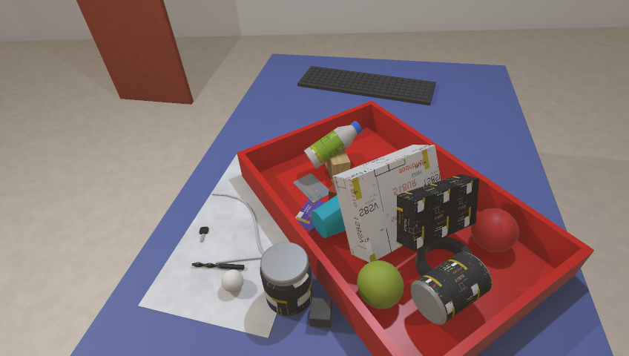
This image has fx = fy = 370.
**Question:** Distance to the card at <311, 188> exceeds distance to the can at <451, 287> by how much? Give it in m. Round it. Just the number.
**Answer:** 0.31

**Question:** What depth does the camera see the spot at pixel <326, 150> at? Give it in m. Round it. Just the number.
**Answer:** 0.84

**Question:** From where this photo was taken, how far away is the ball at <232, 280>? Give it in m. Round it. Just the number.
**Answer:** 0.65

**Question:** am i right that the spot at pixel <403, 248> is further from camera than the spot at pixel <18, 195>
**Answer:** no

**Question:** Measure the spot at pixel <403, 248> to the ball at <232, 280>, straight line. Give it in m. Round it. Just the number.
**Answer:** 0.33

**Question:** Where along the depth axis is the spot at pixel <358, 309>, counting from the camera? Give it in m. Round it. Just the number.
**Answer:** 0.56

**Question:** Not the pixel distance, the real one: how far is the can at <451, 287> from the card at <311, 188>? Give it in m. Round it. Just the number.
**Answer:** 0.40

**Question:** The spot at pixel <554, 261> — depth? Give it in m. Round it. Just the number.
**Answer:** 0.69

